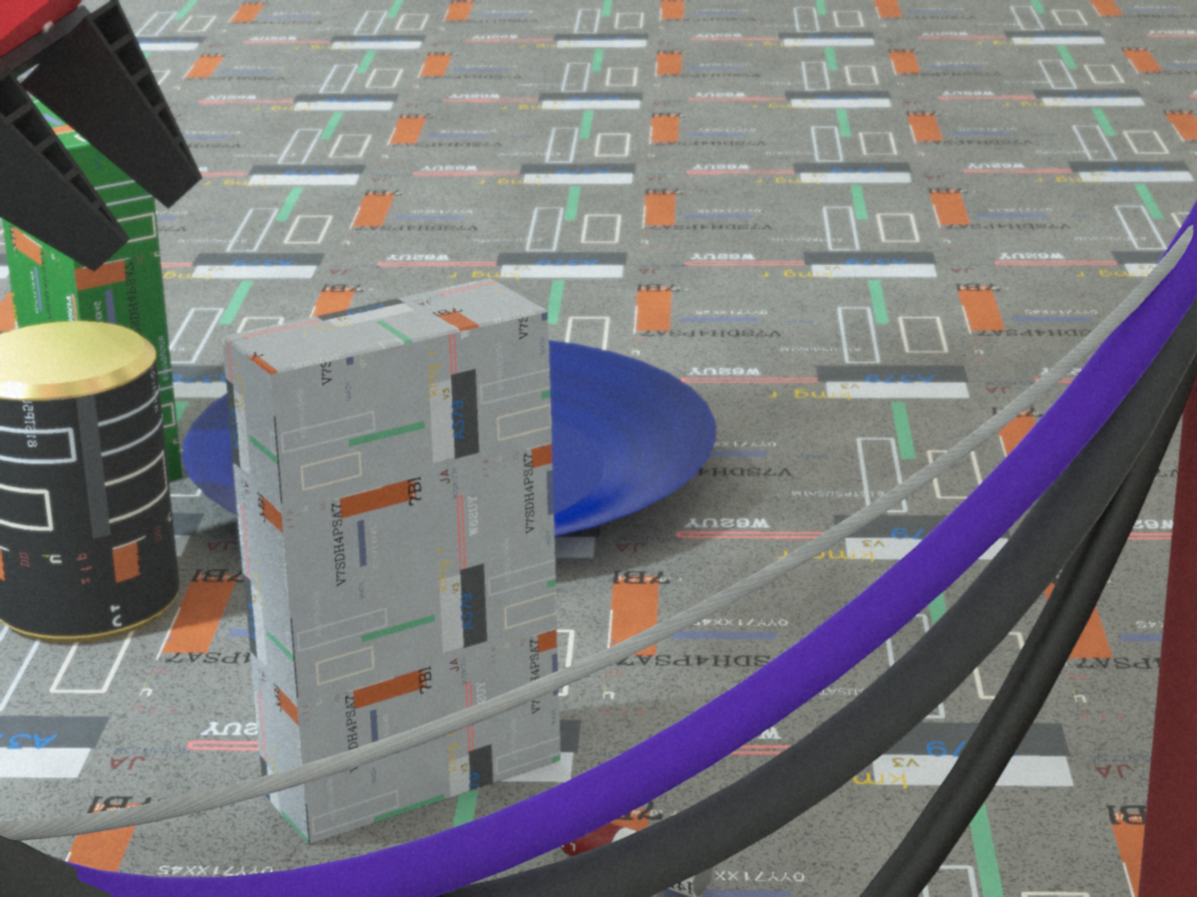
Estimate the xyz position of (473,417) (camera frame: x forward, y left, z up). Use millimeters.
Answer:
(745, 41, 10)

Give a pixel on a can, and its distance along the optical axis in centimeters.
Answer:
(83, 483), 87.3 centimeters

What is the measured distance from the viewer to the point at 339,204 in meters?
1.412

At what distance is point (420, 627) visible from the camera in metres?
0.763

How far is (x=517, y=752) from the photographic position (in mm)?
804

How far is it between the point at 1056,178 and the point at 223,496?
2.185 feet

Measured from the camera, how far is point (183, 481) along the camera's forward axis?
104.1cm

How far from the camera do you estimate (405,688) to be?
768 mm

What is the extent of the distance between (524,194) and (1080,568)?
3.191 ft

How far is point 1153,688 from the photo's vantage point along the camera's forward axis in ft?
2.808

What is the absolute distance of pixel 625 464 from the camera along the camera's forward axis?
103.1 centimetres

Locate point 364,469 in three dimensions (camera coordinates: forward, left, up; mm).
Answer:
(730, 74, -7)

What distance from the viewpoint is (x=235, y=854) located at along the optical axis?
766 mm

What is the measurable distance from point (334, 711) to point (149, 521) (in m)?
0.177

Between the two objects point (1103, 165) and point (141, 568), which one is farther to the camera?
point (1103, 165)

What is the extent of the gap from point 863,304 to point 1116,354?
77.5 cm

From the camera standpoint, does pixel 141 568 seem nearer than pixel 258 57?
Yes

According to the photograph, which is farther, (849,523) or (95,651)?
(95,651)
